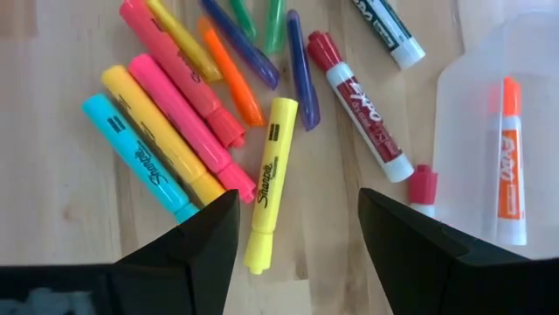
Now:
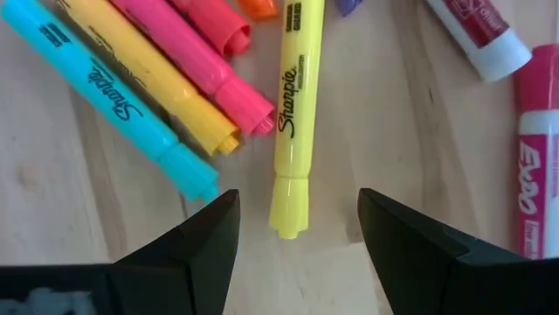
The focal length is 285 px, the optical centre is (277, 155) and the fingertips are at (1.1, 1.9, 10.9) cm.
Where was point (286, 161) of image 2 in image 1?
[260, 222]
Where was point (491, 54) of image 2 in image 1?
[392, 167]
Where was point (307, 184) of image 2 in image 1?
[272, 238]
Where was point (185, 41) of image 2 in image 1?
[204, 139]
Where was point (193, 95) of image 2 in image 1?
[204, 173]
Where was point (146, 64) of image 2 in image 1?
[176, 151]
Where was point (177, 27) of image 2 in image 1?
[200, 129]
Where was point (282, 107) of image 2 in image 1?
[261, 186]
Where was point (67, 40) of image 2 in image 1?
[124, 128]
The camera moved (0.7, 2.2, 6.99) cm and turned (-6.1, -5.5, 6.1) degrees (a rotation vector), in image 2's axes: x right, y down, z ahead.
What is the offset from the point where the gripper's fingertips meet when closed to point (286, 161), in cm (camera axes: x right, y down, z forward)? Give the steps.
In image 1: (260, 222)
Lens distortion: small
Corrected for the turn = (260, 222) rotated by (6.1, 5.5, -6.1) degrees = (293, 191)
Parallax in y = 191 − 161 = 30 px
Pixels from centre = 191 − 155 = 36 px
Depth = (focal length × move down − pixels from centre × move ahead) / parallax = (285 × 2.2 − 36 × 6.99) / 30 = (627 − 251.64) / 30 = 375.36 / 30 = 12.5 cm
Right of the camera = (x − centre x) × depth / focal length = (286 − 277) × 12.5 / 285 = 0.4 cm
Down from the camera = (y − centre y) × depth / focal length = (161 − 155) × 12.5 / 285 = 0.3 cm
From the fingertips = (right, down, depth) − fingertips = (0.4, 0.3, 12.5) − (1.1, 1.9, 10.9) = (-0.7, -1.6, 1.6) cm
Between the fingers? no
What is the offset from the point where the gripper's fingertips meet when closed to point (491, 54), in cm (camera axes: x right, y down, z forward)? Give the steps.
In image 1: (392, 167)
Lens distortion: small
Corrected for the turn = (392, 167) rotated by (6.1, 5.5, -6.1) degrees = (425, 122)
Parallax in y = 122 − 54 = 68 px
Pixels from centre = 122 − 155 = -33 px
Depth = (focal length × move down − pixels from centre × move ahead) / parallax = (285 × 2.2 − (-33) × 6.99) / 68 = (627 − (-230.67)) / 68 = 857.67 / 68 = 12.6 cm
Right of the camera = (x − centre x) × depth / focal length = (491 − 277) × 12.6 / 285 = 9.5 cm
Down from the camera = (y − centre y) × depth / focal length = (54 − 155) × 12.6 / 285 = -4.5 cm
From the fingertips = (right, down, depth) − fingertips = (9.5, -4.5, 12.6) − (1.1, 1.9, 10.9) = (8.4, -6.4, 1.7) cm
Between the fingers? no
